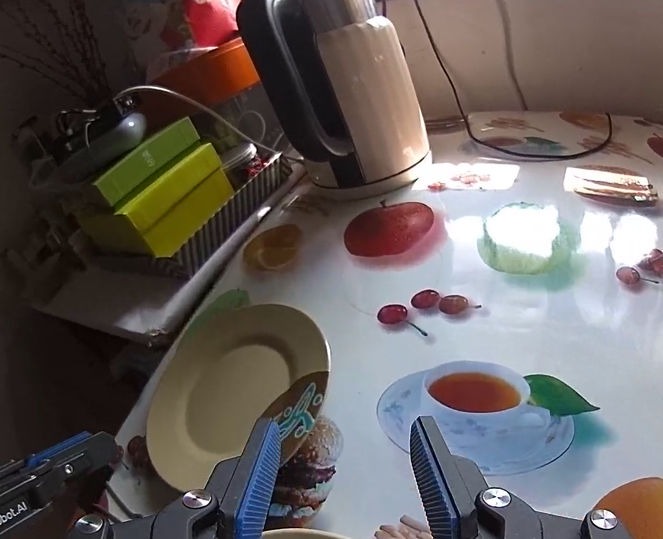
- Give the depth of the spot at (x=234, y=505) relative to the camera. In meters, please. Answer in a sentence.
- The camera is separated from the spot at (x=234, y=505) by 0.068 meters.
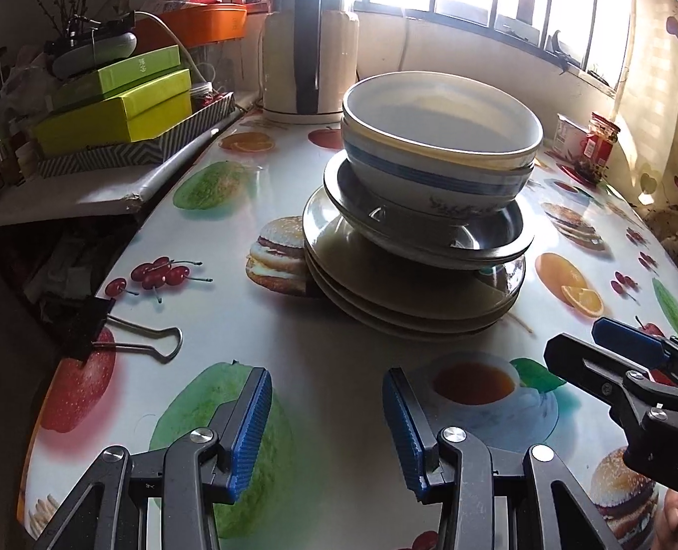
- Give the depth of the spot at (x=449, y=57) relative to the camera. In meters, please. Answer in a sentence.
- The camera is separated from the spot at (x=449, y=57) by 0.521 meters.
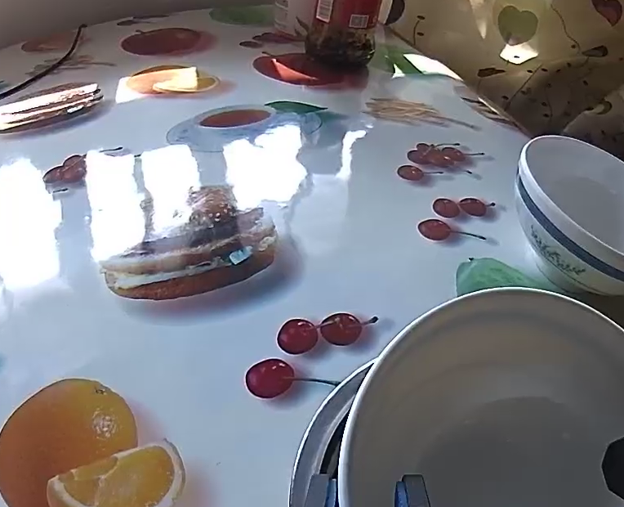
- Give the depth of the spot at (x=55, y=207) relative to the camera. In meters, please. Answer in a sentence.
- The camera is separated from the spot at (x=55, y=207) by 0.269 meters.
